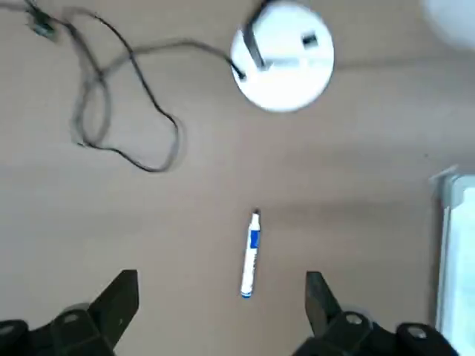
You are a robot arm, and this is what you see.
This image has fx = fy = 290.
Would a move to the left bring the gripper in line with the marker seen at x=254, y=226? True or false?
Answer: false
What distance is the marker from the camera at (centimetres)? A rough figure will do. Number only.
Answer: 43
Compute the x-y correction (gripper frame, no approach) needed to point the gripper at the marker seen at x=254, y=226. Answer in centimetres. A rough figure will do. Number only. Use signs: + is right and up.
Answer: (3, -5)
